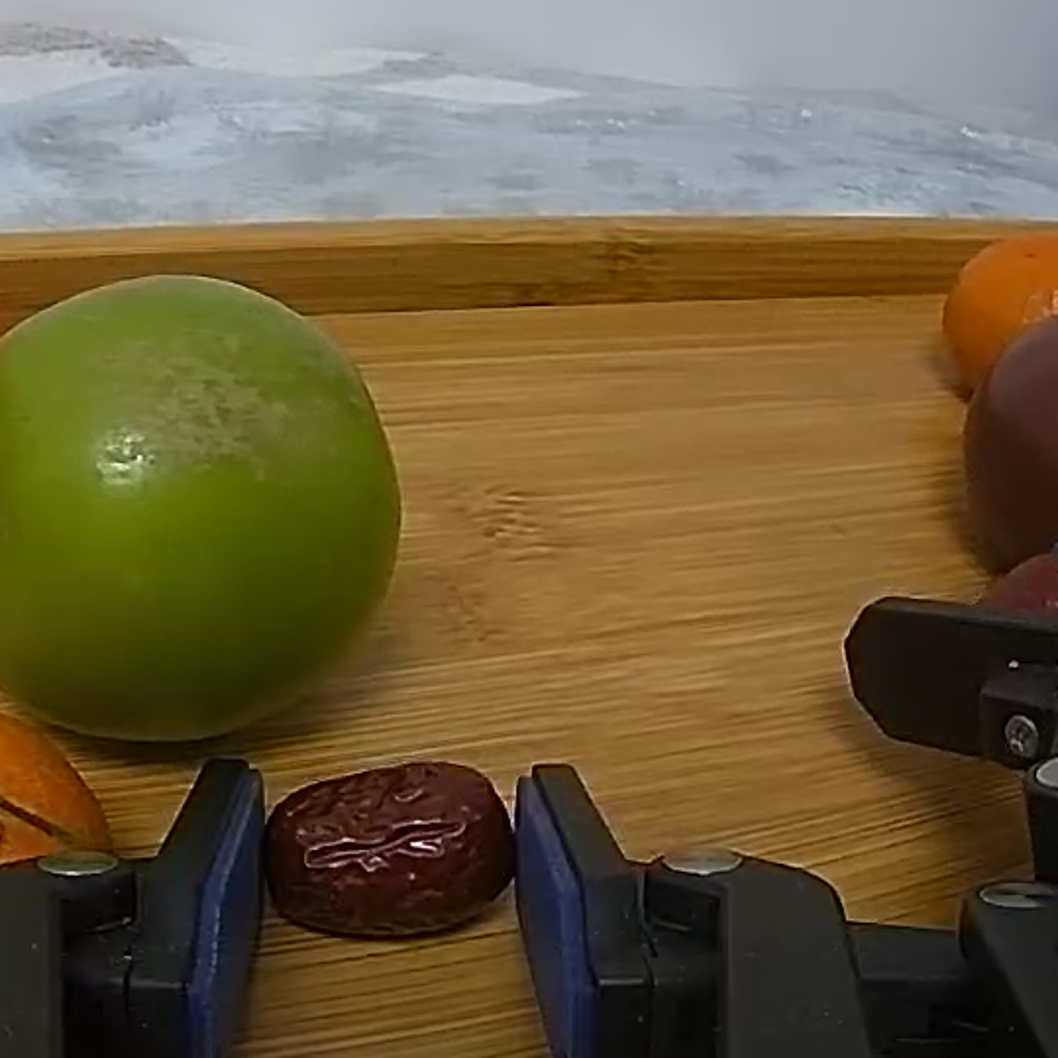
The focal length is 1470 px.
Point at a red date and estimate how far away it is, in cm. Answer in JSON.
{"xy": [389, 848], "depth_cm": 15.8}
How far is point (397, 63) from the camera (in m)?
0.602
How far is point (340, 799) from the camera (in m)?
0.164
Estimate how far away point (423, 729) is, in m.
0.201
